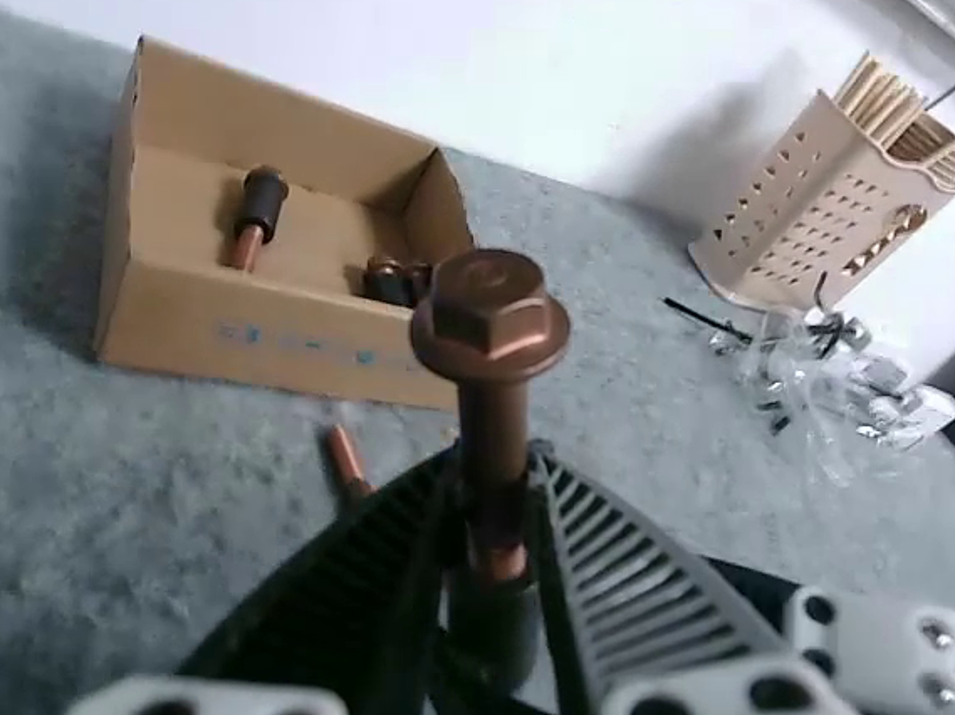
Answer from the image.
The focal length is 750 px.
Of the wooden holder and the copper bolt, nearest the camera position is the copper bolt.
